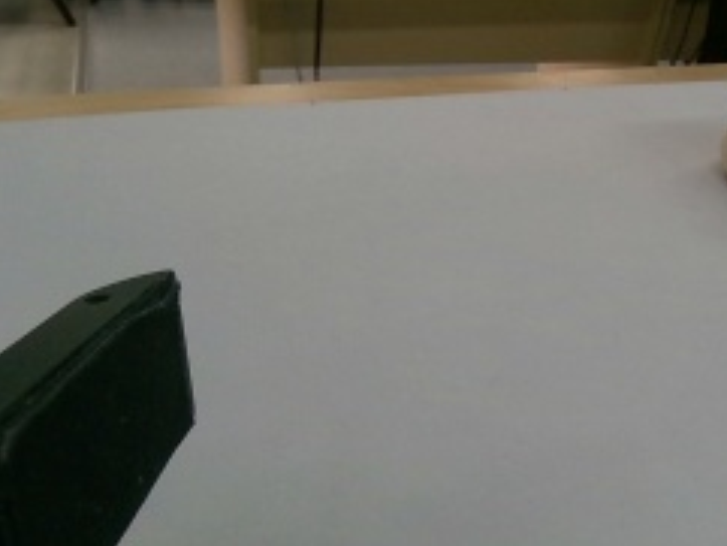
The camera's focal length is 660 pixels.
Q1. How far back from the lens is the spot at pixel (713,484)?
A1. 188 millimetres.

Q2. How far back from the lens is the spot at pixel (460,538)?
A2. 174 millimetres.

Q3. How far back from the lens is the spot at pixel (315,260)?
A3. 285 millimetres.

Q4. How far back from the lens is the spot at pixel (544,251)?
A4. 296 millimetres.

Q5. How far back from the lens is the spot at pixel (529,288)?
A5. 272 millimetres.

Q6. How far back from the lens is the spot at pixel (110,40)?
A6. 2818 millimetres.

